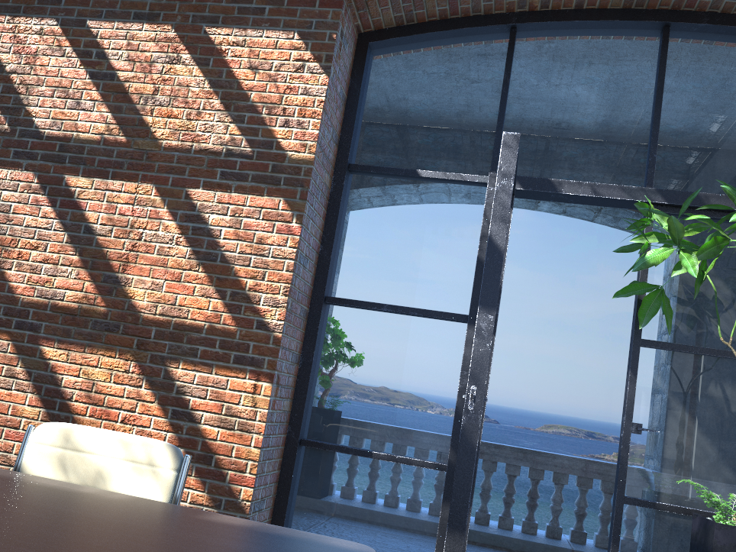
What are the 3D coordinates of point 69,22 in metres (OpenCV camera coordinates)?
(-1.81, -1.53, 4.17)

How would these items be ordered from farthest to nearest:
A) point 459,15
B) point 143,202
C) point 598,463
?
point 598,463, point 459,15, point 143,202

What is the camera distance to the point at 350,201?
13.5ft

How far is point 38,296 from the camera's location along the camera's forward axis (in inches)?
150

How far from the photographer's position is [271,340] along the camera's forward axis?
3.51 m

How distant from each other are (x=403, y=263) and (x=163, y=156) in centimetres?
149

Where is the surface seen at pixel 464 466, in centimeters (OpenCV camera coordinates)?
(41, 81, 286)

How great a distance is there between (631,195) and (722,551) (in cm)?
187

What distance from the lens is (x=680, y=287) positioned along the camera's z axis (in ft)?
12.0

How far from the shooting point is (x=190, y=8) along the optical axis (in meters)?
4.03

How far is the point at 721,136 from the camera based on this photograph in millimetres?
3790

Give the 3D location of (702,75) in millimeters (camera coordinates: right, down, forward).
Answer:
(1904, -1140, 3884)

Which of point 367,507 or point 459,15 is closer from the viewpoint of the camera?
point 367,507

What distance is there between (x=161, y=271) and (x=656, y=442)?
2799mm

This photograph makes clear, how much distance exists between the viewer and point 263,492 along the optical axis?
351 cm

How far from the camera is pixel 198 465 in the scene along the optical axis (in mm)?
3440

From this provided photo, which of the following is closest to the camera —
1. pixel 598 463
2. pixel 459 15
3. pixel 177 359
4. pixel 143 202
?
pixel 177 359

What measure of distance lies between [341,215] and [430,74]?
1028 millimetres

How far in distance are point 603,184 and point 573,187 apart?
0.16 metres

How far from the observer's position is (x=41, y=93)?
13.5 ft

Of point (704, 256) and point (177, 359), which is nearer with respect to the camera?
point (704, 256)

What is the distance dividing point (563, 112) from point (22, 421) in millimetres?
3508
